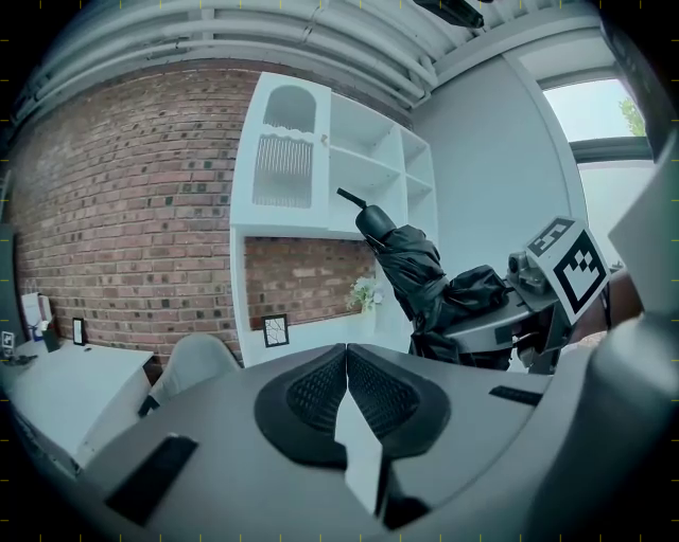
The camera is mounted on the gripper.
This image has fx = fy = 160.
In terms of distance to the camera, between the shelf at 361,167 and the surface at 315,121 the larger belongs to the shelf at 361,167.
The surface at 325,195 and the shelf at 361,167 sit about three hundred three millimetres from each other.
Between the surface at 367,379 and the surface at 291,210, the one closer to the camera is the surface at 367,379.
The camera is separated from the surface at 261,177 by four hundred seven millimetres.
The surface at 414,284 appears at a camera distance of one hundred sixty-four millimetres.
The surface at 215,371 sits five hundred fifty-one millimetres from the camera.
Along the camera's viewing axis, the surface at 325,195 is five hundred one millimetres out.
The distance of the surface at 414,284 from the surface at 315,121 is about six hundred fifty-six millimetres.
